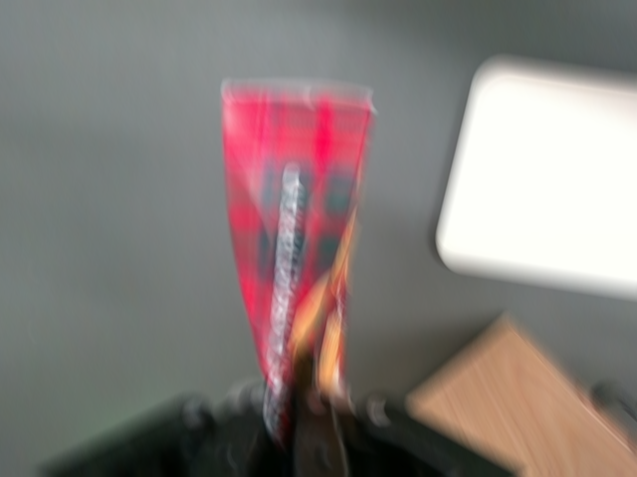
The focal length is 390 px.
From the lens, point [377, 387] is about 62.9 cm away.
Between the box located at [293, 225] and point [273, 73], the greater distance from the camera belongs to point [273, 73].
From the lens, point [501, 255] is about 55.1 cm away.
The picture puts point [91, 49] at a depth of 50.9 cm.
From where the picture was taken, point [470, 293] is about 57.4 cm away.
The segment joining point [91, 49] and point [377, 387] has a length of 64.5 cm.
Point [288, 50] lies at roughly 49.4 cm from the camera.
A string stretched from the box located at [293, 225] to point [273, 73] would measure 46.4 cm.
